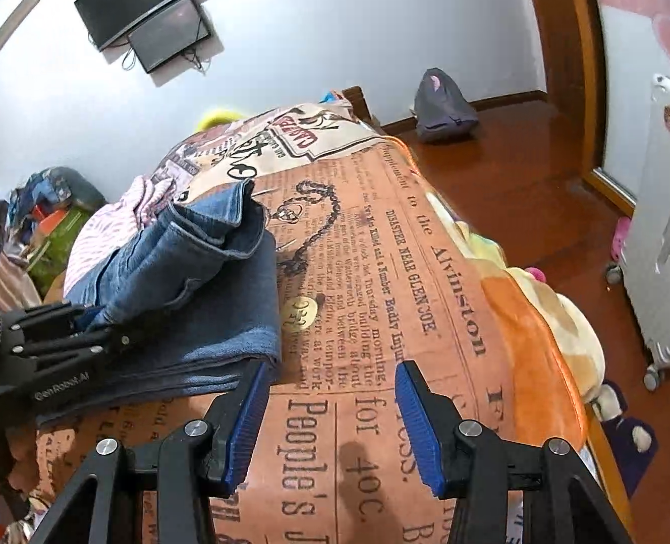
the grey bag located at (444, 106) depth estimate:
138.4 cm.
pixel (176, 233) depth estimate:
18.0 cm.
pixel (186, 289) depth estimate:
20.0 cm.
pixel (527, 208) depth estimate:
102.6 cm.
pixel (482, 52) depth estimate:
143.0 cm.
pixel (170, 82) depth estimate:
128.2 cm.
